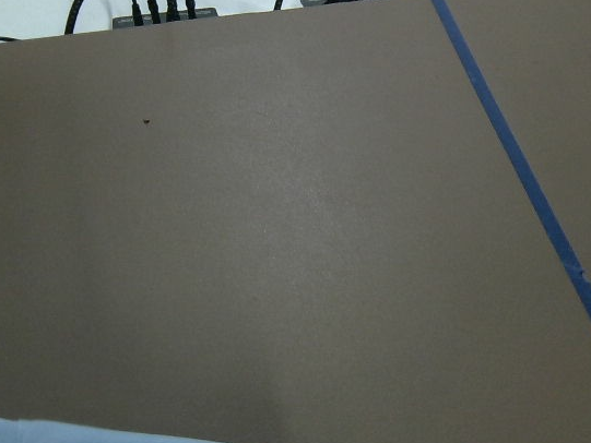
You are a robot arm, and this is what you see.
i need the depth for point [11, 34] 457 millimetres.
How far is point [26, 237] from me, looking through this camera? 259 millimetres.
the depth at point [190, 191]? 281 millimetres.
How far is point [427, 49] from where the picture was taken? 349 millimetres.
How far back from the lens is point [584, 368]? 256 millimetres.
camera to point [381, 339] distance pls 252 millimetres.
